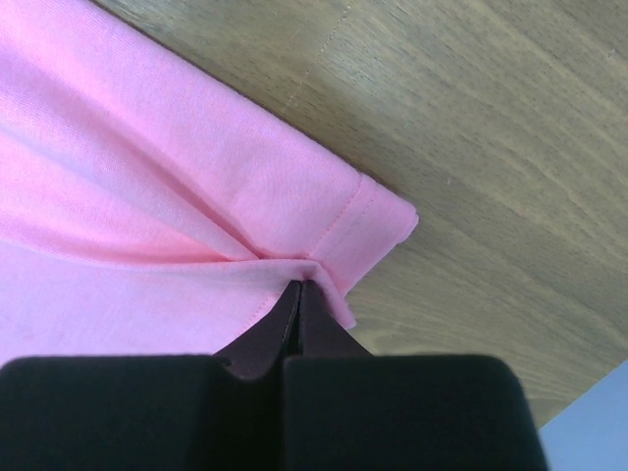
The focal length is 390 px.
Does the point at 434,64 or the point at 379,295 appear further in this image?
the point at 379,295

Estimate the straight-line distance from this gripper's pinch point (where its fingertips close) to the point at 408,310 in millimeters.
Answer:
51

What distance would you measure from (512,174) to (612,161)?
0.131 feet

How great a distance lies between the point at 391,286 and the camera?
0.16 m

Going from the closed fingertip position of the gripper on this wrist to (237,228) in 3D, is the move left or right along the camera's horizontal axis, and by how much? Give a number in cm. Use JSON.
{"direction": "left", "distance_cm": 2.3}

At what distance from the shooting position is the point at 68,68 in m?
0.11

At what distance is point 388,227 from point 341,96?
48mm

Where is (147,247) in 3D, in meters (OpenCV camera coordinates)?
(-0.060, 0.003, 0.139)

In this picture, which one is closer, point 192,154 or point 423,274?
point 192,154

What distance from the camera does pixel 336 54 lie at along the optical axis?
11.9 cm

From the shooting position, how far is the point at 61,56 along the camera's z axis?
4.23 inches

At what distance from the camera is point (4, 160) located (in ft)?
0.39

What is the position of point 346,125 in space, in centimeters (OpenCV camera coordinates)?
(1.0, -3.8, 12.9)

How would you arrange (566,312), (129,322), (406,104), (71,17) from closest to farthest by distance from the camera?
(71,17) → (406,104) → (129,322) → (566,312)

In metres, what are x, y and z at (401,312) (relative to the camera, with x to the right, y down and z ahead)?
(0.037, 0.032, 0.169)

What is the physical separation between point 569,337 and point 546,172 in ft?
0.30

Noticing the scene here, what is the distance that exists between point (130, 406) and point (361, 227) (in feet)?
0.38

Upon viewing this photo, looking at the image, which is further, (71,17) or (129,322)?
(129,322)

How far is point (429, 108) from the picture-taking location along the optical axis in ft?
0.42

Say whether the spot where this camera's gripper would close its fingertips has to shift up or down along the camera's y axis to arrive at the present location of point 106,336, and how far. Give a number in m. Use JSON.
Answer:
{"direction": "down", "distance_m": 0.021}

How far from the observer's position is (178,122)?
119 millimetres

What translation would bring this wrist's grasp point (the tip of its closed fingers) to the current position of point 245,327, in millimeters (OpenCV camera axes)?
(-24, 18, 12)

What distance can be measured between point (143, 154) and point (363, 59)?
0.07m

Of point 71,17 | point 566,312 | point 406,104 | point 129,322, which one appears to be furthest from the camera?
point 566,312

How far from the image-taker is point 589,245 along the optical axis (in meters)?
0.16

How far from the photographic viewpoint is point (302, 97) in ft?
0.41

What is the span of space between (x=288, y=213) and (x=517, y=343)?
0.434 ft
